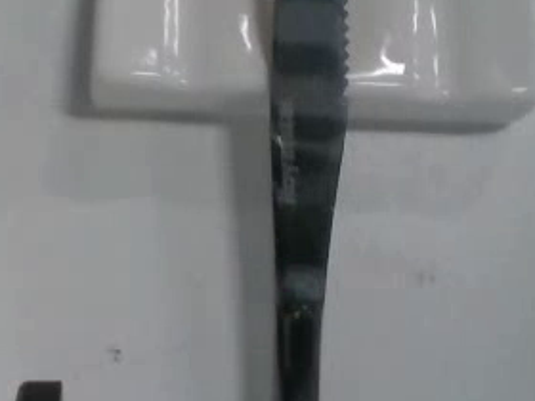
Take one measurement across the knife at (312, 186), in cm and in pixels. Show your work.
Physical size ≈ 1.4 cm
Edge pixels: (272, 186), (337, 186)
Size in the image = 337 - 272 = 65 px
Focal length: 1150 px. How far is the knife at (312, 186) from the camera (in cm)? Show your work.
Depth = focal length · physical size / size in the image = 1150 · 1.4 / 65 = 24.8 cm
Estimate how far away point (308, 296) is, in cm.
26.1
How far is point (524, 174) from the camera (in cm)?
27.2
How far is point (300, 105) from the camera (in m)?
0.258
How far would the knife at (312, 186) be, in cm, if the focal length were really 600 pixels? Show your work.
Depth = focal length · physical size / size in the image = 600 · 1.4 / 65 = 12.9 cm
